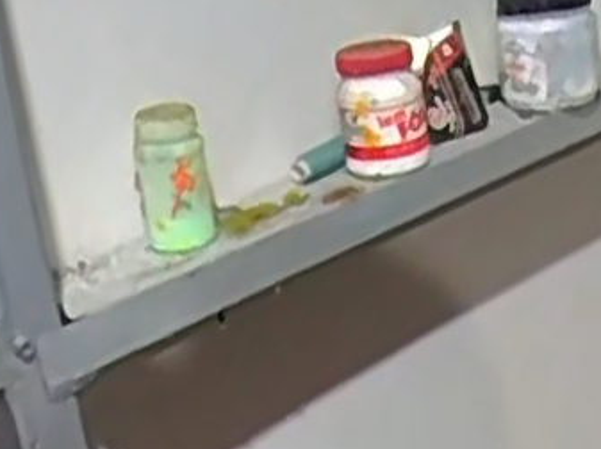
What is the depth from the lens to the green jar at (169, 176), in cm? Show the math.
Edge pixels: (157, 102), (187, 252)
Physical size across the line of sight: about 9.6 cm
Size in the image = sqrt((187 - 157)^2 + (252 - 102)^2) = 153 px
Focal length: about 1280 px
Distance = focal length * physical size / size in the image = 1280 * 9.6 / 153 = 80.3 cm
